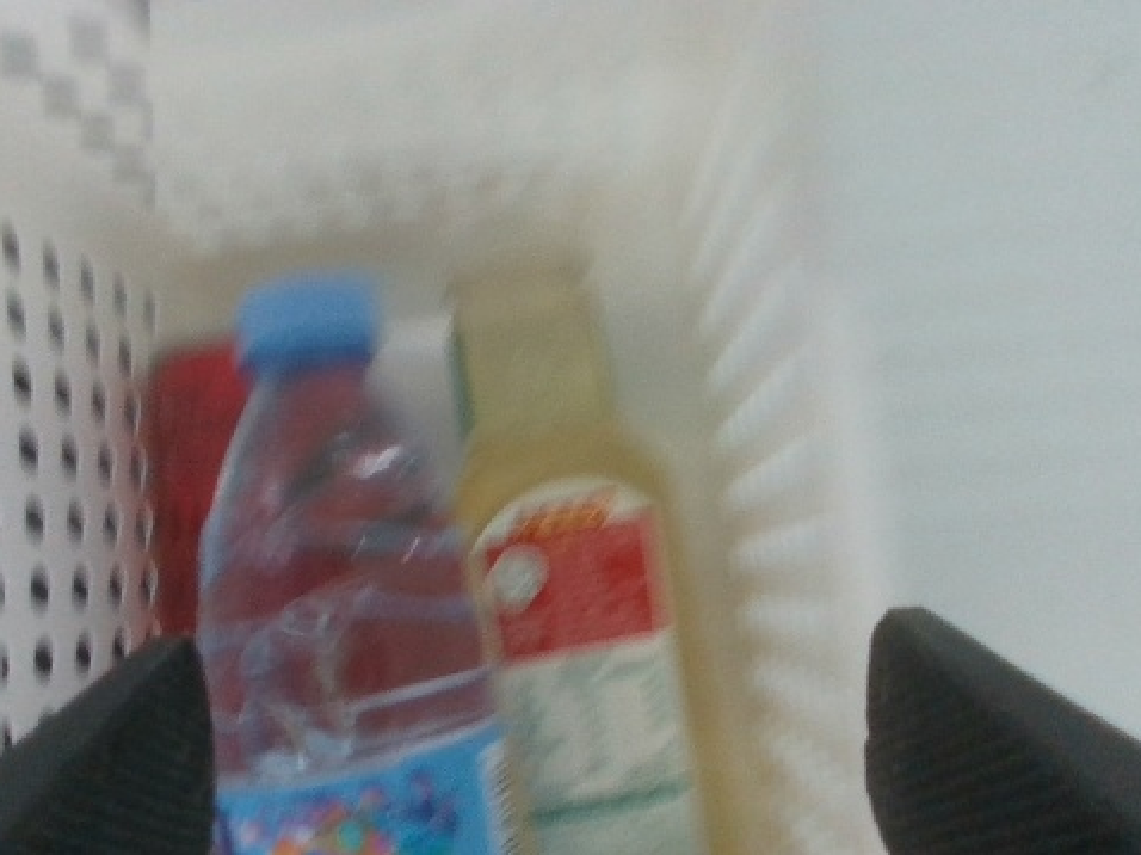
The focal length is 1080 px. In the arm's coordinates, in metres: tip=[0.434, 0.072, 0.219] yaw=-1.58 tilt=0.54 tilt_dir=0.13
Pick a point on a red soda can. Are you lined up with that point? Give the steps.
Red soda can: at (192, 443)
Where the gripper would land: (584, 657)
Offset right in the image ≈ -0.103 m
Offset up in the image ≈ 0.057 m
Image right, in the arm's axes = (cos(yaw), sin(yaw)) = (cos(-1.58), sin(-1.58)) = (-0.009, -1.000)
Image up, in the arm's axes = (-sin(yaw), cos(yaw)) = (1.000, -0.009)
Move = offset right * image right + offset up * image up = -0.103 * (-0.009, -1.000) + 0.057 * (1.000, -0.009) = (0.058, 0.102) m
Target = tip + move = (0.434, 0.072) + (0.058, 0.102) = (0.492, 0.174) m
Distance to move = sqrt(0.058^2 + 0.102^2) = 0.117 m
Lined up (within 0.02 m)? 0.117 >= 0.02, so no
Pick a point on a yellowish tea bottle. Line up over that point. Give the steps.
Yellowish tea bottle: at (571, 595)
Where the gripper would land: (584, 657)
Offset right in the image ≈ -0.002 m
Offset up in the image ≈ 0.014 m
Image right, in the arm's axes = (cos(yaw), sin(yaw)) = (cos(-1.58), sin(-1.58)) = (-0.009, -1.000)
Image up, in the arm's axes = (-sin(yaw), cos(yaw)) = (1.000, -0.009)
Move = offset right * image right + offset up * image up = -0.002 * (-0.009, -1.000) + 0.014 * (1.000, -0.009) = (0.014, 0.002) m
Target = tip + move = (0.434, 0.072) + (0.014, 0.002) = (0.448, 0.074) m
Distance to move = sqrt(0.014^2 + 0.002^2) = 0.014 m
Lined up before moving (within 0.02 m)? 0.014 < 0.02, so yes
